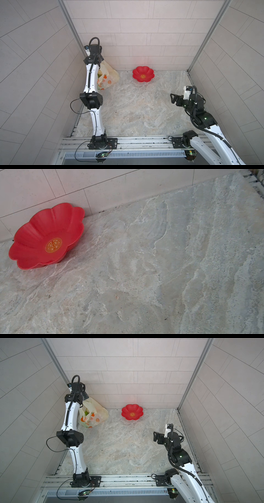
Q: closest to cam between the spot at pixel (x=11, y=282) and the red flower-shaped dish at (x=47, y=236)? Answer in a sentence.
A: The spot at pixel (x=11, y=282) is closer to the camera.
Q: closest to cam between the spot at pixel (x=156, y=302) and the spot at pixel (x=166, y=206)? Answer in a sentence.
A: The spot at pixel (x=156, y=302) is closer to the camera.
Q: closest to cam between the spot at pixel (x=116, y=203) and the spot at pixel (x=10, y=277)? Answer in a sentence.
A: The spot at pixel (x=10, y=277) is closer to the camera.
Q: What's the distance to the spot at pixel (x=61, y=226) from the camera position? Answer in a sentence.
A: It's 559 mm away.
